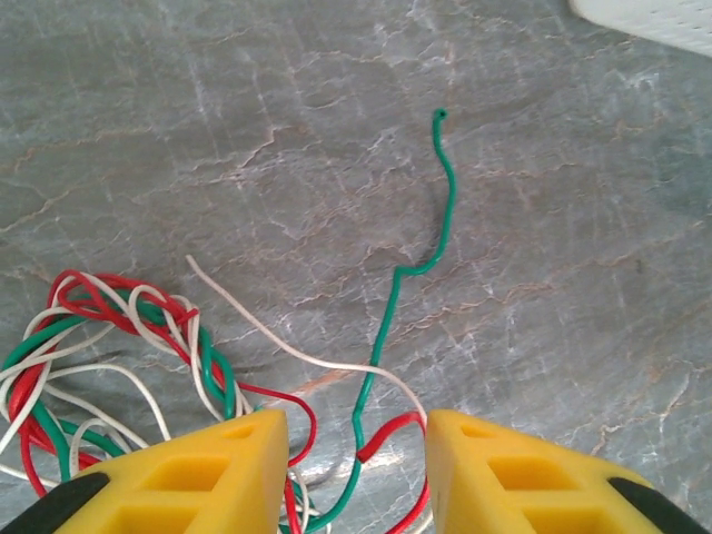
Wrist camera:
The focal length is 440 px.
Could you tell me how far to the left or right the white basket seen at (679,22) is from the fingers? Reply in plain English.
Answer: For the white basket: 147 mm to the right.
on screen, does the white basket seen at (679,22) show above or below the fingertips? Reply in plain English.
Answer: The white basket seen at (679,22) appears above the fingertips in the picture.
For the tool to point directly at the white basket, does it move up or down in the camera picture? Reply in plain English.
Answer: Up.
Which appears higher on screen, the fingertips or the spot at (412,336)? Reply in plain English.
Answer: The spot at (412,336) is higher in the photo.
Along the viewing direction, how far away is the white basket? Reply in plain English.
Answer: Estimated at 199 mm.
